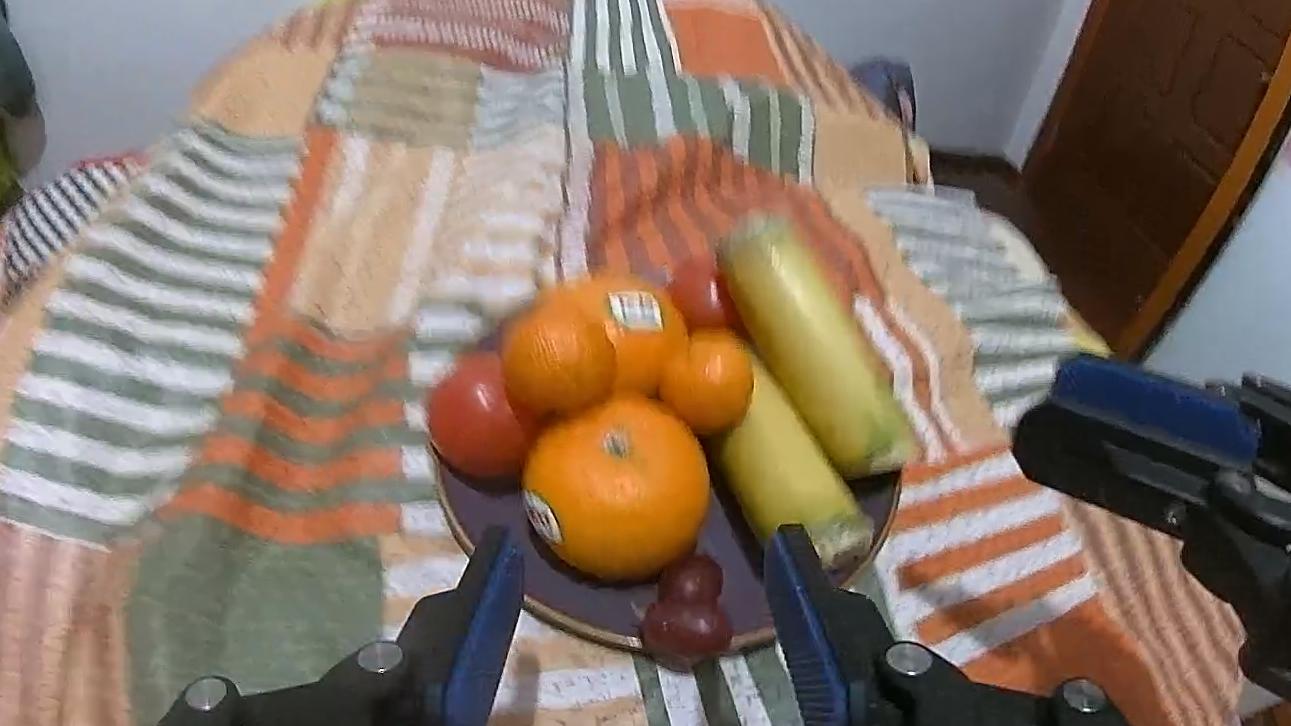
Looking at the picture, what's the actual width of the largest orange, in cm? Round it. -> 6 cm
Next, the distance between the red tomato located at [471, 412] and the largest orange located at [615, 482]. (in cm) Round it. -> 6 cm
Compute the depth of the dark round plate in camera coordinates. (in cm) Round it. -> 21 cm
